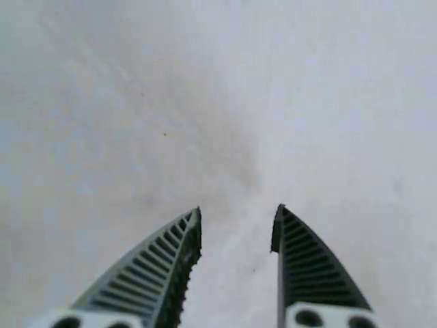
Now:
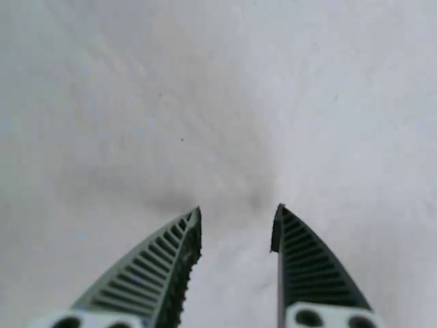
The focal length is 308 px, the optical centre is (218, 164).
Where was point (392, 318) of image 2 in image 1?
[390, 299]
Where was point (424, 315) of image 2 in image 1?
[421, 294]
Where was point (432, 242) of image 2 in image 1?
[418, 219]
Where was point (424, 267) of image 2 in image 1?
[414, 244]
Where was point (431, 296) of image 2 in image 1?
[425, 274]
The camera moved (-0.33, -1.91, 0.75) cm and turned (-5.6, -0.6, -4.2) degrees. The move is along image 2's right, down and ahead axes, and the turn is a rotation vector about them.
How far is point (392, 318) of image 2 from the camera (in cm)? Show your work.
In image 1: (390, 299)
Lens distortion: small
With the camera's turn undone = (390, 299) rotated by (5.6, 0.6, 4.2) degrees = (379, 277)
Shift in y = 277 - 318 = -41 px
Pixels from centre = 277 - 164 = 113 px
Depth = (focal length * move down - pixels from centre * move ahead) / shift = (308 * (-1.91) - 113 * 0.75) / (-41) = (-588.28 - 84.75) / (-41) = -673.03 / (-41) = 16.4 cm
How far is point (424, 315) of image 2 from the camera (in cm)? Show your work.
In image 1: (421, 294)
Lens distortion: small
With the camera's turn undone = (421, 294) rotated by (5.6, 0.6, 4.2) degrees = (409, 275)
Shift in y = 275 - 315 = -40 px
Pixels from centre = 275 - 164 = 111 px
Depth = (focal length * move down - pixels from centre * move ahead) / shift = (308 * (-1.91) - 111 * 0.75) / (-40) = (-588.28 - 83.25) / (-40) = -671.53 / (-40) = 16.8 cm
